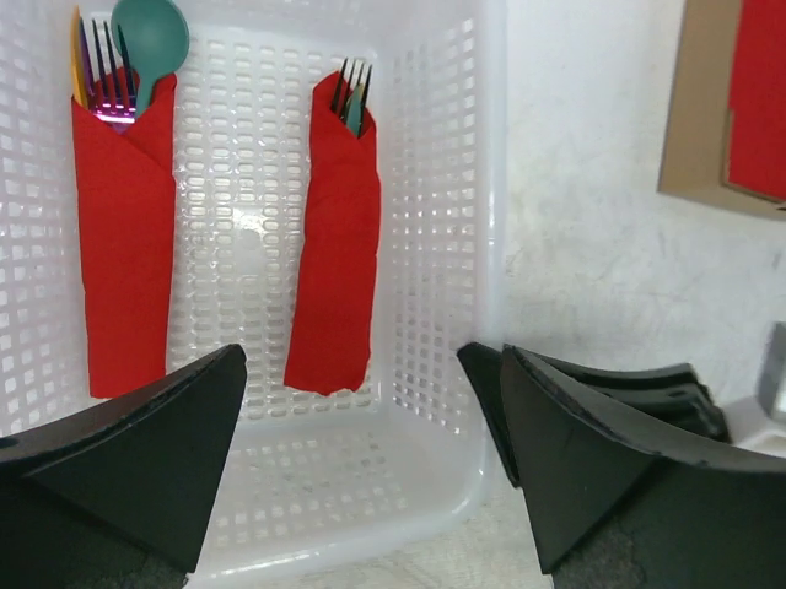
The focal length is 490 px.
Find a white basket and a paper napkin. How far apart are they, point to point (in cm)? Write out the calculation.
White basket: pixel (442, 184), depth ≈ 29.5 cm
Paper napkin: pixel (334, 233), depth ≈ 31.4 cm
Difference in the image plane ≈ 7.3 cm
Depth difference = 31.4 - 29.5 = 1.9 cm
Straight-line distance = √(difference in the image plane² + depth difference²) = √(7.3² + 1.9²) = 7.5 cm
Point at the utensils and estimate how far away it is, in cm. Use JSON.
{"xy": [351, 86], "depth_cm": 33.7}
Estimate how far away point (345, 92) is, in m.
0.33
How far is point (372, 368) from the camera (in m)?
0.37
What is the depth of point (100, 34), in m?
0.28
